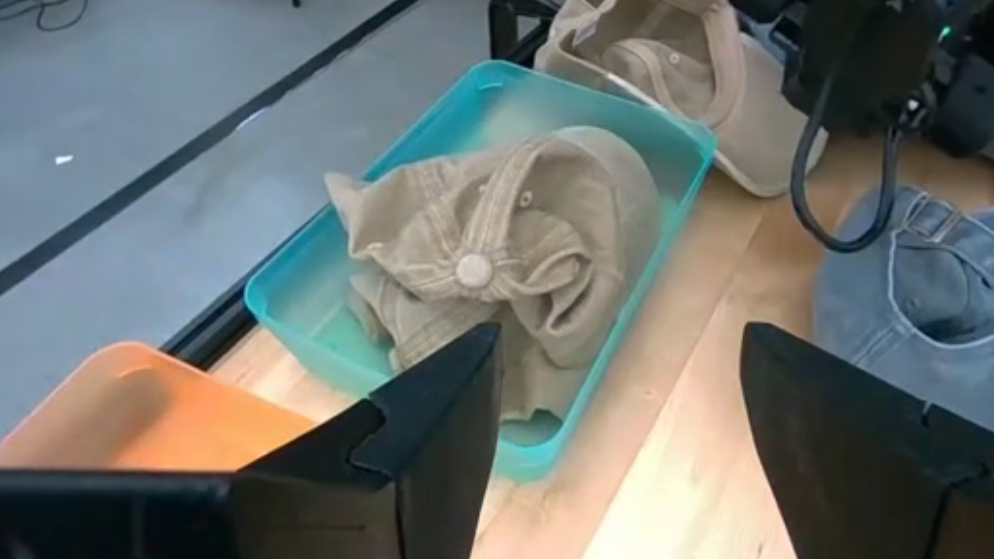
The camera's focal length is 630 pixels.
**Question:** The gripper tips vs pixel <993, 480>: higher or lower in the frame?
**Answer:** The gripper tips are higher in the frame.

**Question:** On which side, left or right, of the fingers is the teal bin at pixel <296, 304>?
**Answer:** Left, as far as I can tell.

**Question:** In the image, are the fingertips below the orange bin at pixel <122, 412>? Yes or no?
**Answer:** No.

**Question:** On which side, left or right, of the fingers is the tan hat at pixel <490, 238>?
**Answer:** Left, as far as I can tell.

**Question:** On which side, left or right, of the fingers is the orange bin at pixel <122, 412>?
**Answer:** Left, as far as I can tell.

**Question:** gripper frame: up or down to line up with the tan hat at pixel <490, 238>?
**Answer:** For pointing at the tan hat at pixel <490, 238>, the required vertical shift in the gripper's own frame is down.

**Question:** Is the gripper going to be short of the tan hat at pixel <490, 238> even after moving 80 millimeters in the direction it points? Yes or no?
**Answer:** Yes.

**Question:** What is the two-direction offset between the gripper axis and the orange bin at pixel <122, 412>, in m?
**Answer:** Go 0.229 meters to the left and 0.133 meters down.

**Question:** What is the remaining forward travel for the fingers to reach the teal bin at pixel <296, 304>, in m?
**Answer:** Roughly 0.235 meters ahead of the tips.

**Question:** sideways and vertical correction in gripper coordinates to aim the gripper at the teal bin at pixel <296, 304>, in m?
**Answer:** To center the teal bin at pixel <296, 304> on the tool axis, the gripper moves 0.160 meters to the left and 0.103 meters down.

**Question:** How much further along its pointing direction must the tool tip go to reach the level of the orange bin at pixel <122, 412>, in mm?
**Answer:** About 170 millimeters along the axis.

